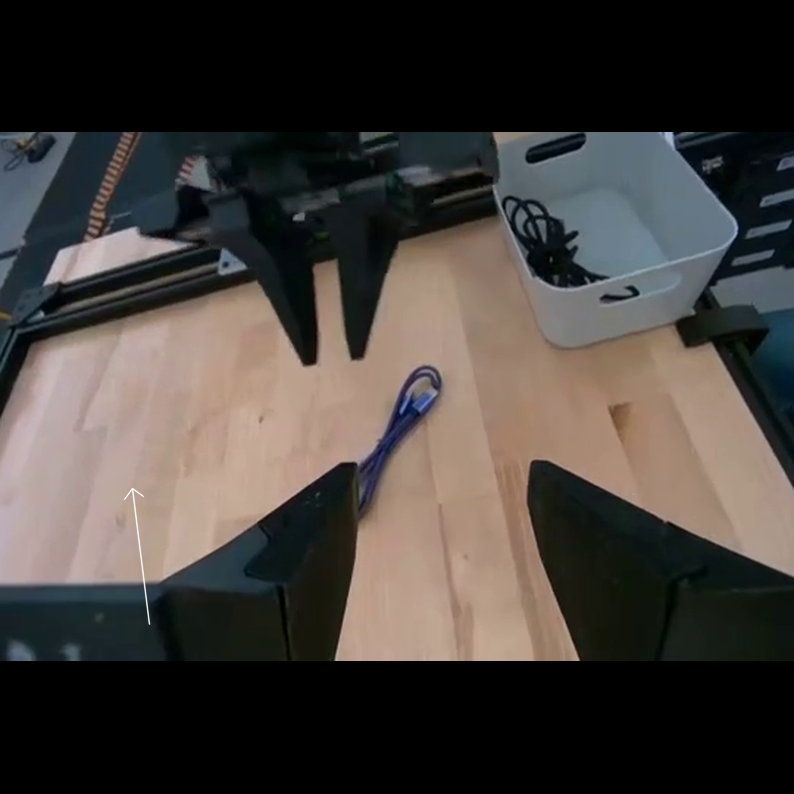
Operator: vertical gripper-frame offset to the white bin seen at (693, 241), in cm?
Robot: Up: 4.7 centimetres.
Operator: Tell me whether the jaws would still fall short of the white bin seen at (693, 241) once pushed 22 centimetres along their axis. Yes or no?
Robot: Yes.
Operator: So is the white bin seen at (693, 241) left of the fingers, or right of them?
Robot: Right.
